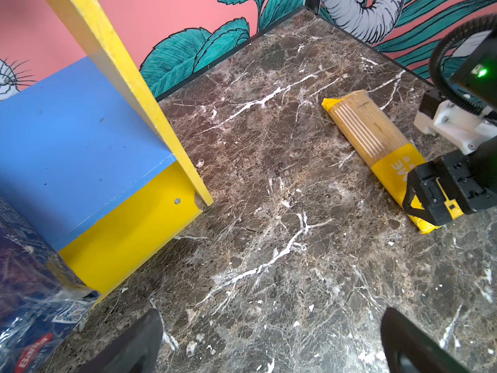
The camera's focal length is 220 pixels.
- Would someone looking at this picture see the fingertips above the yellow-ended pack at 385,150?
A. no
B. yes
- A
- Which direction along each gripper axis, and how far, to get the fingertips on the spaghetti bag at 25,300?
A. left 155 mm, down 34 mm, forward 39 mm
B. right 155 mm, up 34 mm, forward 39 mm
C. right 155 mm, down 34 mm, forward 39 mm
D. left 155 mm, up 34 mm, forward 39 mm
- A
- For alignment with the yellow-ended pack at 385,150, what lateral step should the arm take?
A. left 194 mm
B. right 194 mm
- B
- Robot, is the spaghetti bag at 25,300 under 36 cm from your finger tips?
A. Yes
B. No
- A
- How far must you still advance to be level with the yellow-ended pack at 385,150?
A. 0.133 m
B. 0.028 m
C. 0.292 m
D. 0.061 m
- C
